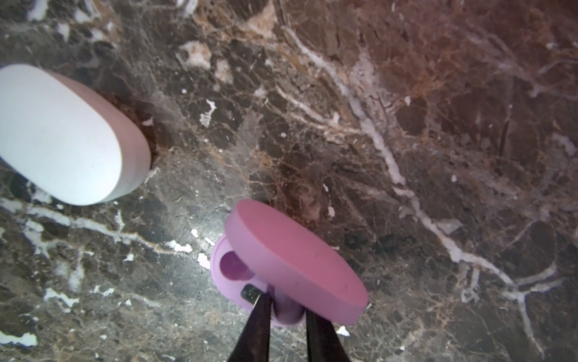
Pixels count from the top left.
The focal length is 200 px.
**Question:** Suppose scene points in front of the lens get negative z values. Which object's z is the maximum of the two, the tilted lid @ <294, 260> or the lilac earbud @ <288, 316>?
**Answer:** The tilted lid

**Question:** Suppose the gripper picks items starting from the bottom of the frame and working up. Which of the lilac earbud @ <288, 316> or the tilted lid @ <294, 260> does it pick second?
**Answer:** The tilted lid

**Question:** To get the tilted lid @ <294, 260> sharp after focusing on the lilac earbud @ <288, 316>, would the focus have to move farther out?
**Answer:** No

